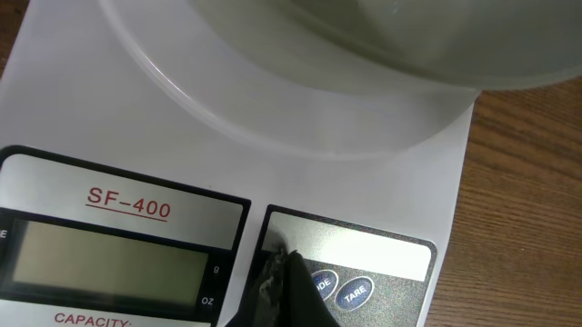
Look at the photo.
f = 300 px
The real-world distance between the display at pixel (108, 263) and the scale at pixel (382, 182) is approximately 4 inches.
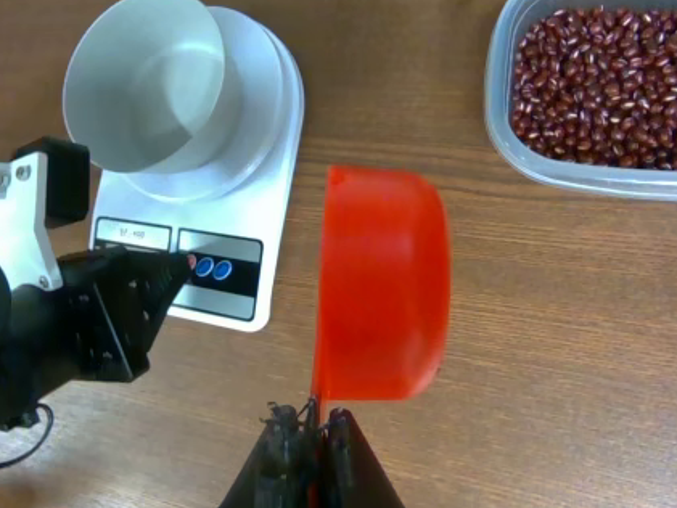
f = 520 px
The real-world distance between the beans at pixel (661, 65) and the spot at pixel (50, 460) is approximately 19 inches.
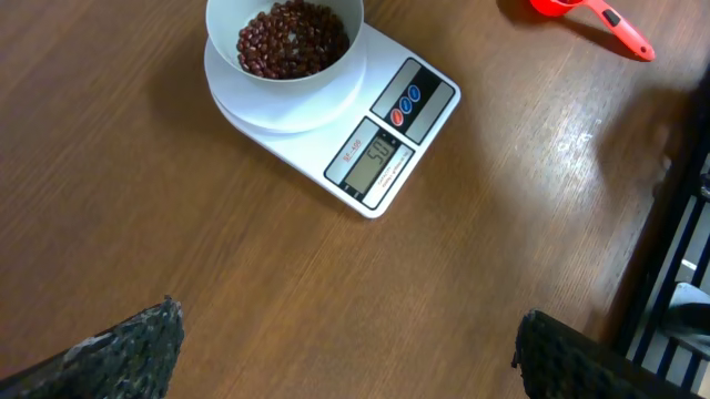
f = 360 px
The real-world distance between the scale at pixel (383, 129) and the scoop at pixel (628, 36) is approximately 11 inches.
